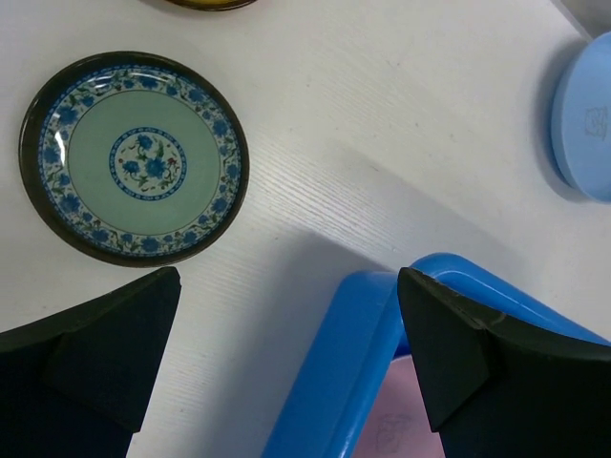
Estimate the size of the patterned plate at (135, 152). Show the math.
Physical size ~ 14.8 cm
Edges: (133, 52), (133, 265)
Apparent size = 265 - 52 = 213 px
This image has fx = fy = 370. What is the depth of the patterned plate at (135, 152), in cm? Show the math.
Depth = focal length * physical size / apparent size = 370 * 14.8 / 213 = 25.7 cm
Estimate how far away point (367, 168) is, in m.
0.350
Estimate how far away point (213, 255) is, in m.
0.304
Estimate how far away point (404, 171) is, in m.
0.365
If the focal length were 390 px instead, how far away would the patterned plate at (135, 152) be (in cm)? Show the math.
Depth = focal length * physical size / apparent size = 390 * 14.8 / 213 = 27.1 cm
